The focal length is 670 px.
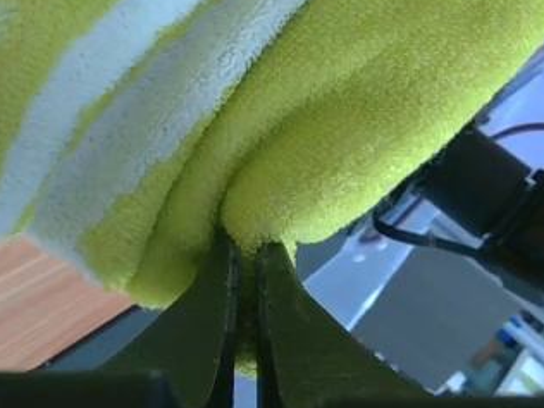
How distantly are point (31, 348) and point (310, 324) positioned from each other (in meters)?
0.146

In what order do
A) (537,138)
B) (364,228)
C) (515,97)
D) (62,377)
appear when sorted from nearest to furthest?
(62,377)
(364,228)
(515,97)
(537,138)

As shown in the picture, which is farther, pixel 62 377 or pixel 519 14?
pixel 519 14

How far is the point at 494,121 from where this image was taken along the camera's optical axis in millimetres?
651

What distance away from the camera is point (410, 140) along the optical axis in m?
0.136

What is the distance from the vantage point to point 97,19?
0.379 ft

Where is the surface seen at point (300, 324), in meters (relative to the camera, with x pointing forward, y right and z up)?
(0.092, 0.004, -0.016)

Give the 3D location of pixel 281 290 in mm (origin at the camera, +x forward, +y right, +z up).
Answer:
(105, 1, -13)

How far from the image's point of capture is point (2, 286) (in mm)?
171

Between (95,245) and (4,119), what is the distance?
0.118 feet

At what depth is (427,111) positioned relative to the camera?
0.134 meters

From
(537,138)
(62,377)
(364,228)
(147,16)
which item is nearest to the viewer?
(62,377)

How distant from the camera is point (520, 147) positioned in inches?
30.10

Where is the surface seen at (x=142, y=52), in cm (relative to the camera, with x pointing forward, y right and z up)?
(12.7, -2.5, 2.9)

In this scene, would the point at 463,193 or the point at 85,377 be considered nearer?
the point at 85,377

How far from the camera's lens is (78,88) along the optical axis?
124mm

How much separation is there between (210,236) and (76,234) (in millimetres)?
29

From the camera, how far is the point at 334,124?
0.134m

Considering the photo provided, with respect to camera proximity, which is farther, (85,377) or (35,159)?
(35,159)

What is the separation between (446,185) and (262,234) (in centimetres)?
35.0

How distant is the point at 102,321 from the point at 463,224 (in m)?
0.296

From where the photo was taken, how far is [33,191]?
0.135 metres

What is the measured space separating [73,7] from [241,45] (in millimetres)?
34
